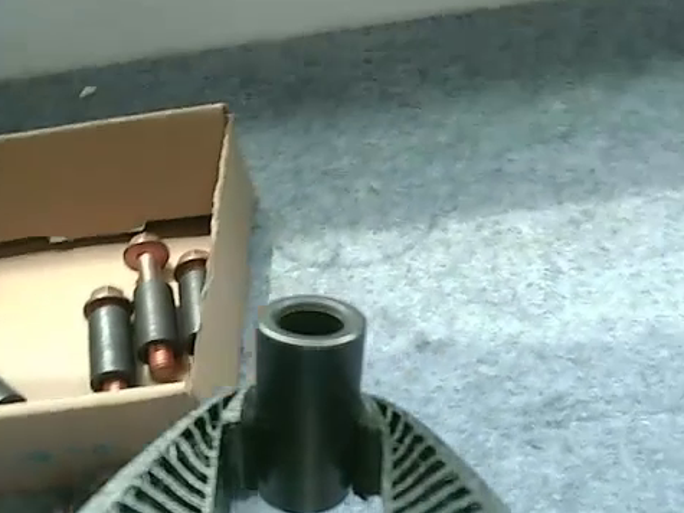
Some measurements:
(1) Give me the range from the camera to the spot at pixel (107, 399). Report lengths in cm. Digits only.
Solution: 20.3
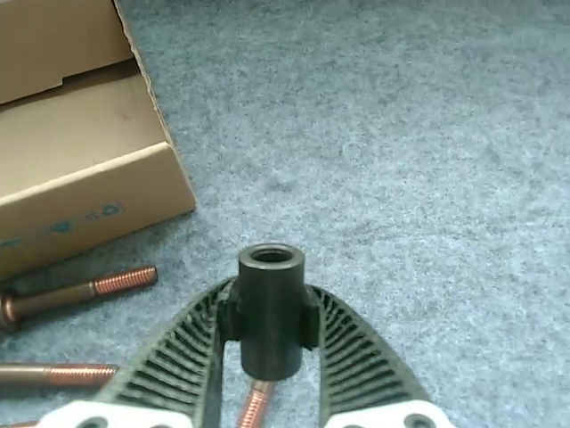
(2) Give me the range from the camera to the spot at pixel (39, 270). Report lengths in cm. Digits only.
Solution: 20.4
